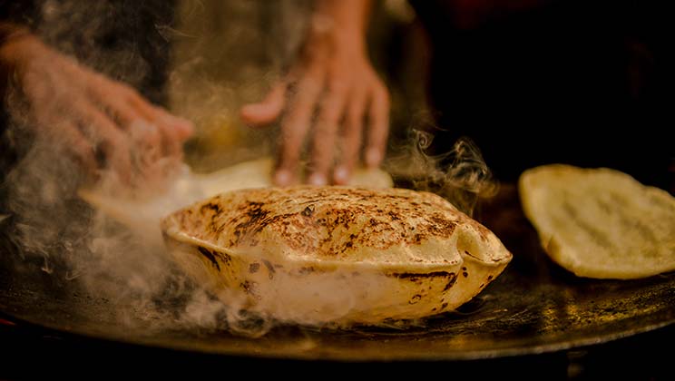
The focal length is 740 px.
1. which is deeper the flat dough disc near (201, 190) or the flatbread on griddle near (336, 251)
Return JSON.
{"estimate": "flat dough disc"}
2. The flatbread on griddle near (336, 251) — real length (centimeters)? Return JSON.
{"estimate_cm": 21.7}
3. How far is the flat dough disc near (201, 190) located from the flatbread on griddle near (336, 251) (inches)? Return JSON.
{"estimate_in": 7.6}
